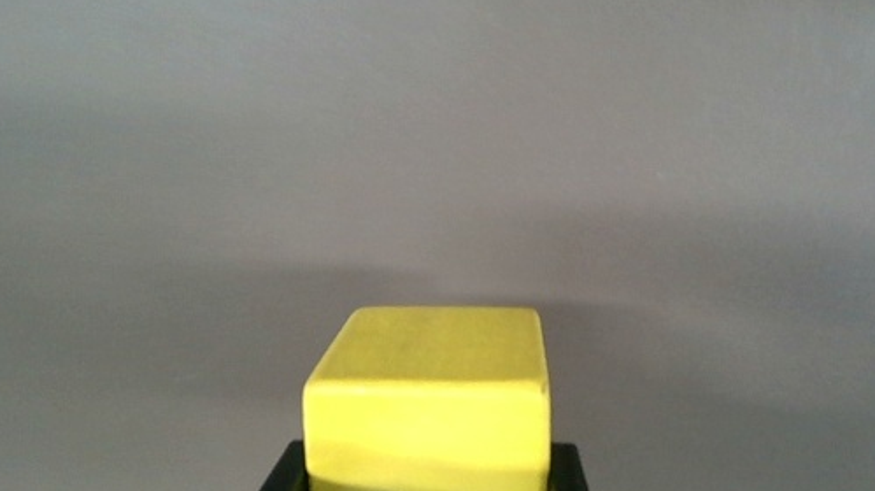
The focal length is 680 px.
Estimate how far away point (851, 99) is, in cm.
22.7
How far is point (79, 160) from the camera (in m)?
0.246
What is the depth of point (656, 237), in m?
0.240
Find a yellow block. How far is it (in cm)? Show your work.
Location: (425, 398)
Edge pixels: (305, 451), (549, 451)
Size in the image = 549 - 305 = 244 px
Physical size ≈ 5.0 cm
Distance from the camera = focal length · physical size / size in the image = 680 · 5.0 / 244 = 13.9 cm
